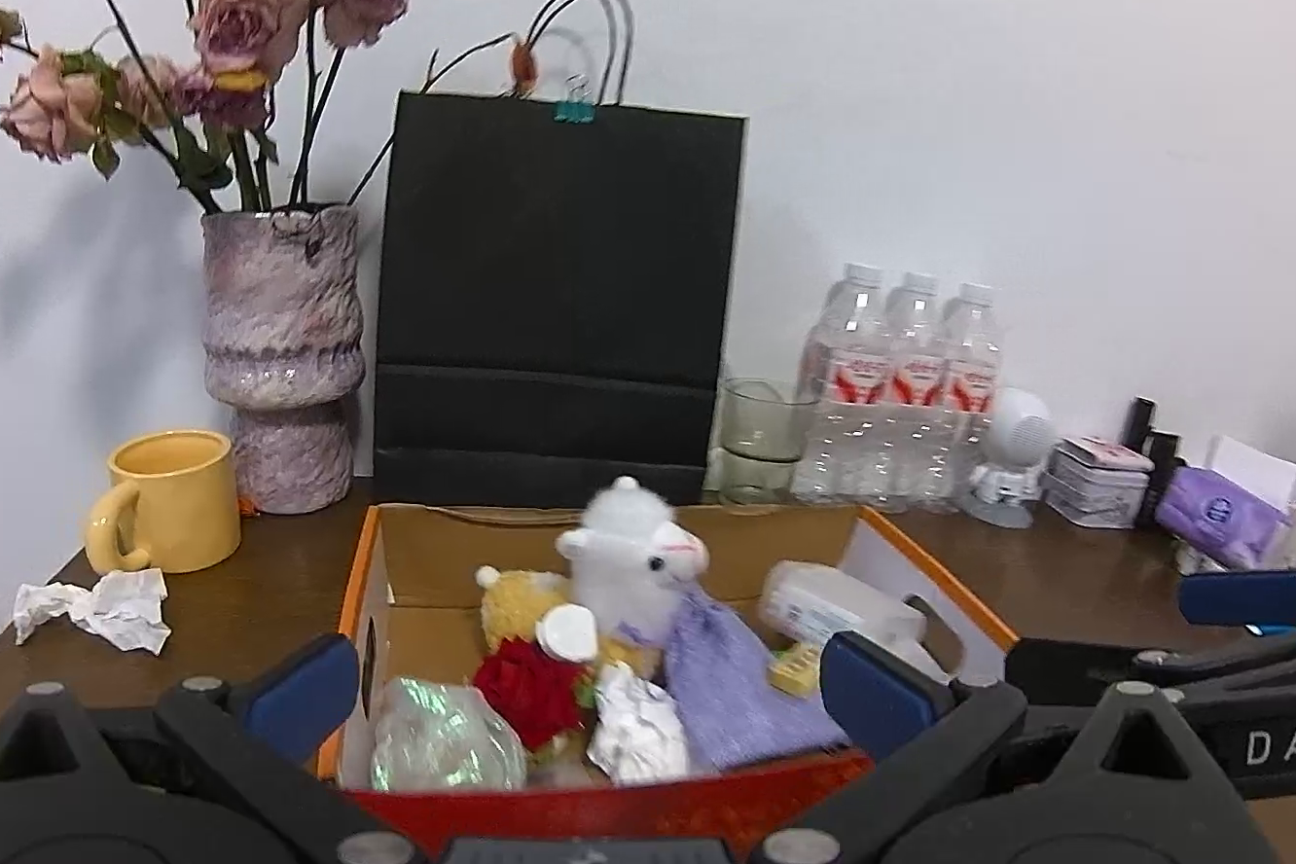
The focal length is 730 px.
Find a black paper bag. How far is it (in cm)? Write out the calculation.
Location: (554, 284)
Opposite edges: (381, 294), (724, 319)
Size in pixels = sqrt((724 - 381)^2 + (319 - 294)^2) = 344 px
Real size ≈ 24.7 cm
Depth = focal length * real size / size in pixels = 730 * 24.7 / 344 = 52.4 cm
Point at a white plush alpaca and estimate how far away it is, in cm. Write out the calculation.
Location: (630, 557)
Opposite edges: (581, 521), (678, 606)
Size in pixels = sqrt((678 - 581)^2 + (606 - 521)^2) = 129 px
Real size ≈ 6.2 cm
Depth = focal length * real size / size in pixels = 730 * 6.2 / 129 = 35.1 cm
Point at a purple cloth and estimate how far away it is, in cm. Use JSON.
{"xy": [738, 719], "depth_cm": 30.3}
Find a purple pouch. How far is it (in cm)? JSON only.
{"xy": [1203, 508], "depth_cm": 52.5}
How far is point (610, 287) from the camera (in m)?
0.51
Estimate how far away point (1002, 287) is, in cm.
63.8
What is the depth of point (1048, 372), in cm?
67.5
